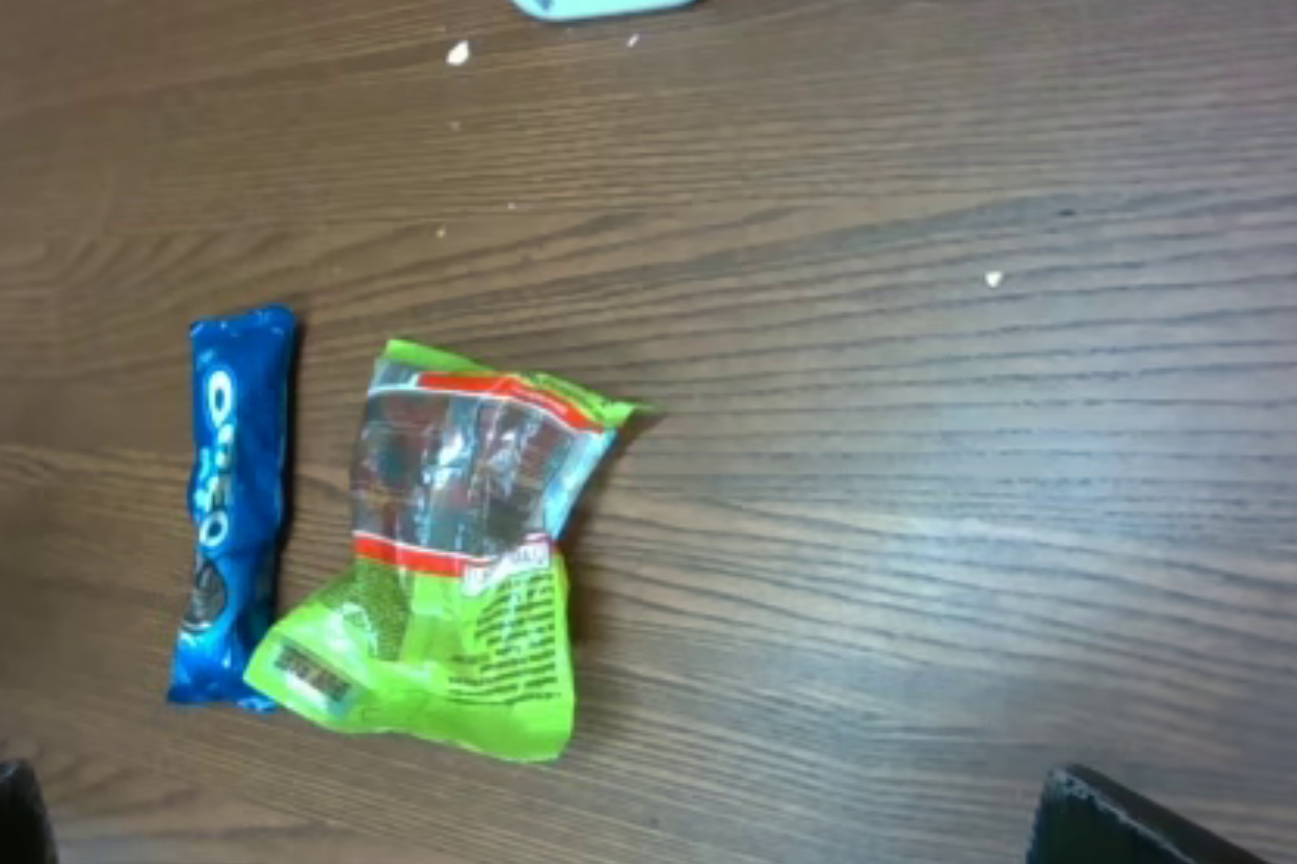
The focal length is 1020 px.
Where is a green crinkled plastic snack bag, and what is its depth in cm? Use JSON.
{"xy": [422, 653], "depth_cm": 40.2}
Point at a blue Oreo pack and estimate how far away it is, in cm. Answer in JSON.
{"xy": [241, 344], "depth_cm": 49.1}
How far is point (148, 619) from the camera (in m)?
0.529
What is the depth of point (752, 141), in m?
0.418
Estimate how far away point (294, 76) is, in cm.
53.6
